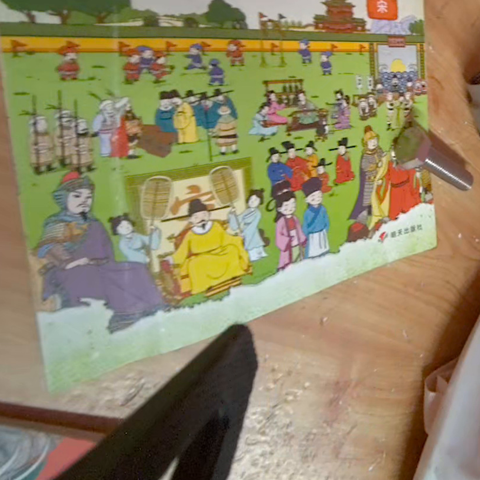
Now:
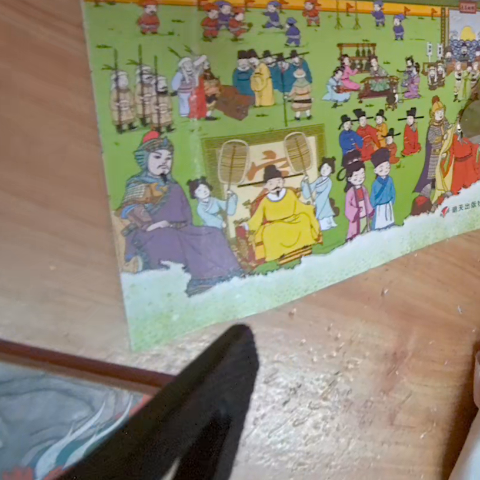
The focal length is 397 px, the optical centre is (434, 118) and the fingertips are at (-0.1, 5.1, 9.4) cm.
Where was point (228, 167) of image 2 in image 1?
[151, 203]
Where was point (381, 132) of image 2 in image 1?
[311, 162]
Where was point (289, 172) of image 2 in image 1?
[215, 205]
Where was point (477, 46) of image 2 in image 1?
[408, 77]
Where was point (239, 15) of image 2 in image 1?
[161, 58]
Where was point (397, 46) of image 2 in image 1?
[325, 80]
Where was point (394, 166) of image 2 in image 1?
[327, 195]
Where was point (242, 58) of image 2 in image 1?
[164, 98]
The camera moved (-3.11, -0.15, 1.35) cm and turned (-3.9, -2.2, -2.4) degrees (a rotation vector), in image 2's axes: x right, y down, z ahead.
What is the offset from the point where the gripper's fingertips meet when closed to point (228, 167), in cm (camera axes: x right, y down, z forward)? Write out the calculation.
In image 1: (151, 203)
Lens distortion: small
Without the rotation = (151, 203) rotated by (3.9, 2.2, 2.4) degrees = (174, 162)
Parallax in x = 174 - 228 = -54 px
Pixels from centre = 174 - 434 = -260 px
Depth = (focal length * move right - pixels from centre * move ahead) / parallax = (397 * (-3.11) - (-260) * 1.35) / (-54) = (-1234.67 - (-351)) / (-54) = -883.67 / (-54) = 16.4 cm
Right of the camera = (x - centre x) * depth / focal length = (228 - 434) * 16.4 / 397 = -8.5 cm
Down from the camera = (y - centre y) * depth / focal length = (167 - 118) * 16.4 / 397 = 2.0 cm
Offset = (right, down, depth) - fingertips = (-8.5, 2.0, 16.4) - (-0.1, 5.1, 9.4) = (-8.4, -3.1, 7.0) cm
Between the fingers? no
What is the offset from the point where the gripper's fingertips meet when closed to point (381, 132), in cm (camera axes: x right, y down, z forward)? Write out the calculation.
In image 1: (311, 162)
Lens distortion: small
Without the rotation = (311, 162) rotated by (3.9, 2.2, 2.4) degrees = (327, 130)
Parallax in x = 327 - 381 = -54 px
Pixels from centre = 327 - 434 = -107 px
Depth = (focal length * move right - pixels from centre * move ahead) / parallax = (397 * (-3.11) - (-107) * 1.35) / (-54) = (-1234.67 - (-144.45)) / (-54) = -1090.22 / (-54) = 20.2 cm
Right of the camera = (x - centre x) * depth / focal length = (381 - 434) * 20.2 / 397 = -2.7 cm
Down from the camera = (y - centre y) * depth / focal length = (132 - 118) * 20.2 / 397 = 0.7 cm
Offset = (right, down, depth) - fingertips = (-2.7, 0.7, 20.2) - (-0.1, 5.1, 9.4) = (-2.6, -4.4, 10.8) cm
Between the fingers? no
